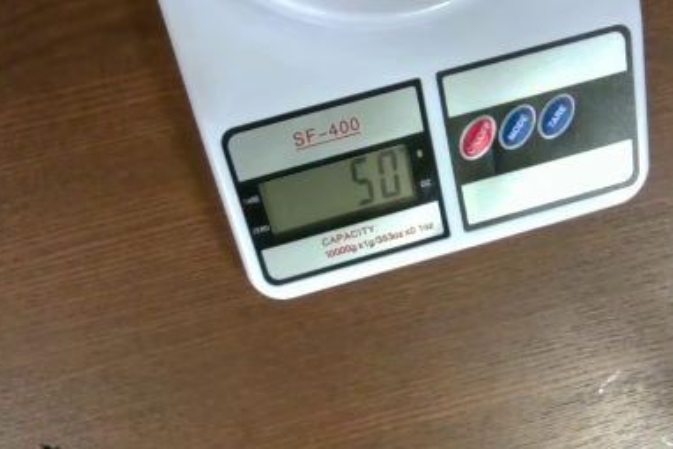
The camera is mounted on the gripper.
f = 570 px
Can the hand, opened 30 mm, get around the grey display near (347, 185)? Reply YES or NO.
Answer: YES
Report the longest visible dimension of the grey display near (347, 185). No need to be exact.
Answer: 51 mm
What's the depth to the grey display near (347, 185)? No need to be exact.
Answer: 196 mm
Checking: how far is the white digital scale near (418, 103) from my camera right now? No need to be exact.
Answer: 190 mm
